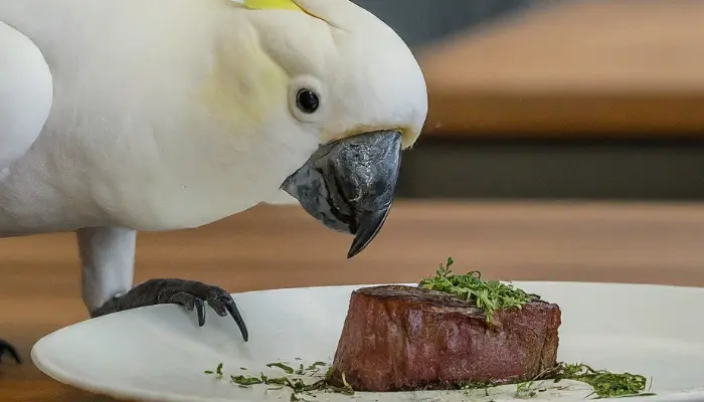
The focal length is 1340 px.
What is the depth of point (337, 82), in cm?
50.0
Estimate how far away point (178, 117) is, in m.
0.515
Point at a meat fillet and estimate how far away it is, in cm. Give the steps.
Location: (440, 342)
Endpoints: (339, 342), (556, 342)
Size in the image = 556 − 339 = 217 px
Actual size ≈ 8.0 cm
Depth = focal length × actual size ÷ size in the image = 1340 × 8.0 ÷ 217 = 49.4 cm
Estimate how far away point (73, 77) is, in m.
0.515
